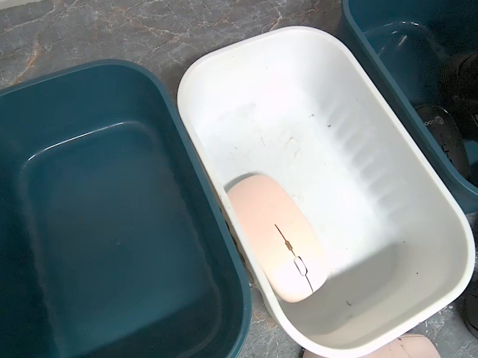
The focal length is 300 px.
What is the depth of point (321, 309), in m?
0.255
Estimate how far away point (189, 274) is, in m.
0.257
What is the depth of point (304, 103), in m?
0.313
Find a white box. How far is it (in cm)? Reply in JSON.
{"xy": [253, 47], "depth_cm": 26.4}
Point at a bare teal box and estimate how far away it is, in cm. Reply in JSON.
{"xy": [51, 83], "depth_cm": 24.1}
